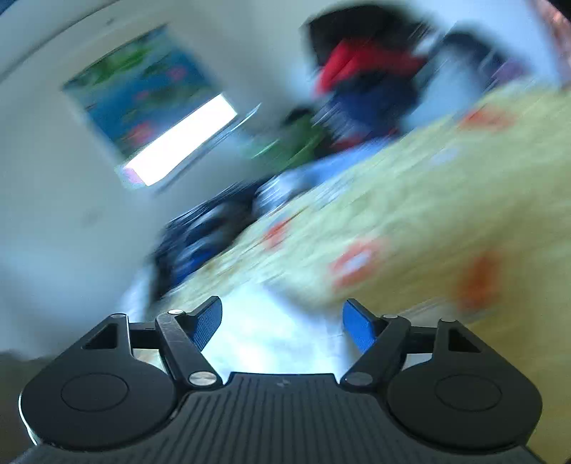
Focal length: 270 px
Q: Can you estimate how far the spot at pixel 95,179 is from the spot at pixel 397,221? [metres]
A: The distance is about 2.29 m.
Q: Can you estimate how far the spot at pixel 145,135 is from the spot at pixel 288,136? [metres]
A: The distance is about 1.27 m.
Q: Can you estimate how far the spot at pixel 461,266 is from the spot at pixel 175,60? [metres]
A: The distance is about 2.84 m.
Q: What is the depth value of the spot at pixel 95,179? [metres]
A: Close to 1.79 m.
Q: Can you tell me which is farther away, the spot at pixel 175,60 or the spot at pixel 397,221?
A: The spot at pixel 175,60.
